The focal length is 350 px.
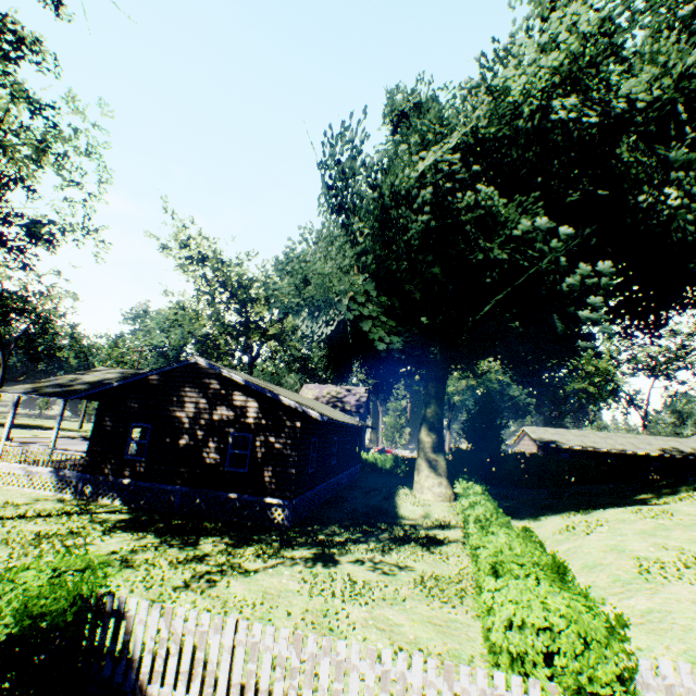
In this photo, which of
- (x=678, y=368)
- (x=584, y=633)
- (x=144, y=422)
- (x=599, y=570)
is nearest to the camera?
(x=584, y=633)

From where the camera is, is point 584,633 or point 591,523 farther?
point 591,523

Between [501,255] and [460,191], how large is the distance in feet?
16.5

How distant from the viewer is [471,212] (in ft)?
46.3

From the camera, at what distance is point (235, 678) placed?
4.62 metres

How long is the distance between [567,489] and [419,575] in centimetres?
2398

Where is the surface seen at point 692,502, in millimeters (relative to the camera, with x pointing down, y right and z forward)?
(6593, 14643, 14805)

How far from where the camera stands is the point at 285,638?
4629mm

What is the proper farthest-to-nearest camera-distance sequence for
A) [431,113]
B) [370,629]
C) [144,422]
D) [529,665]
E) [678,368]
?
1. [678,368]
2. [431,113]
3. [144,422]
4. [370,629]
5. [529,665]

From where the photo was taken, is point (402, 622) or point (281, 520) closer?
point (402, 622)

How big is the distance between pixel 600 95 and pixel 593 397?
60.6 meters

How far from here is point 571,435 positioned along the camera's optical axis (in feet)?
151

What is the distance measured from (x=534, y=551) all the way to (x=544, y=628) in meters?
2.86

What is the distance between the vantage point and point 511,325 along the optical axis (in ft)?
62.2

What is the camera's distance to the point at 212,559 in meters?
10.3

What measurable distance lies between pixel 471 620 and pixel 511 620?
4.38 metres

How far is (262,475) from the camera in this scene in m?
14.6

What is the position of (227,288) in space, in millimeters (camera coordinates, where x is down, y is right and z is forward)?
(-6461, -13100, 37938)

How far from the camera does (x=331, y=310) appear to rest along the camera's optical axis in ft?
67.3

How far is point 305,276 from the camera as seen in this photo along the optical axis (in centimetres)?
2105

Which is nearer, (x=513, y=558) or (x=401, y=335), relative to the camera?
(x=513, y=558)

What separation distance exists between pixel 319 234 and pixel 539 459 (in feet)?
100

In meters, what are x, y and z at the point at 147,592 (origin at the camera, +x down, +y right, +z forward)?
(5.68, -4.67, 8.10)
